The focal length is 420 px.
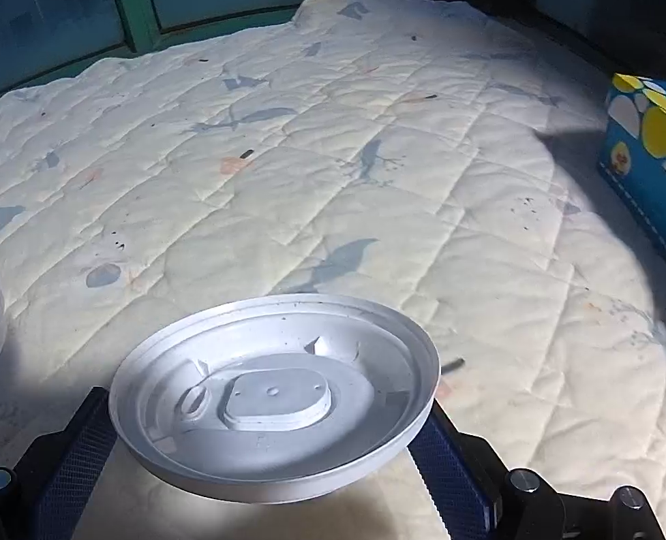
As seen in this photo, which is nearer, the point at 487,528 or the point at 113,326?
the point at 487,528

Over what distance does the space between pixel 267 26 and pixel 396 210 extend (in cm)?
45.0

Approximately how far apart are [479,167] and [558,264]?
0.098m

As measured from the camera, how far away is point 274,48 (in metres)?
0.474

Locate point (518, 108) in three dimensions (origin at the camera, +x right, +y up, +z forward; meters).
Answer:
(0.182, 0.152, 0.354)

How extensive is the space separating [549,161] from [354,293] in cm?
20.5

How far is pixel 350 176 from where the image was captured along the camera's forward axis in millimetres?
287

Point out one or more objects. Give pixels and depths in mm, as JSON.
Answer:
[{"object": "mat", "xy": [324, 167], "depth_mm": 295}]

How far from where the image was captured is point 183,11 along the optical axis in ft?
1.771

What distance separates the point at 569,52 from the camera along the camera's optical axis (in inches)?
19.41

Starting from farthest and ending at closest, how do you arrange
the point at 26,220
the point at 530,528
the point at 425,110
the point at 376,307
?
the point at 425,110, the point at 26,220, the point at 376,307, the point at 530,528

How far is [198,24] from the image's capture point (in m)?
0.558

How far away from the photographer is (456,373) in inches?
7.36

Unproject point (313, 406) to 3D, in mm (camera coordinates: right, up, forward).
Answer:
(-5, -37, 111)

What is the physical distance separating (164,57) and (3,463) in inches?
20.75

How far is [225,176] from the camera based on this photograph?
293 mm

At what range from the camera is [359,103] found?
1.183 feet

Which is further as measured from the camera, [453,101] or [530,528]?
[453,101]
